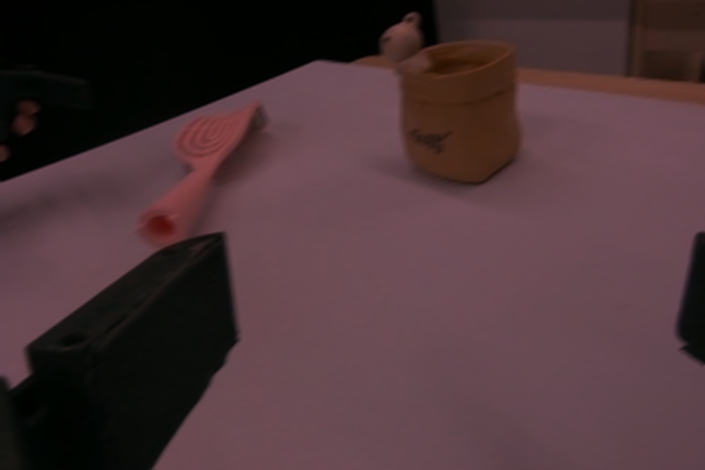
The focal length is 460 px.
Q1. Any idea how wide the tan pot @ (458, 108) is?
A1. Looks like 3.0 inches.

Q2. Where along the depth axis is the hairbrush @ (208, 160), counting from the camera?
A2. 14.6 inches, roughly.

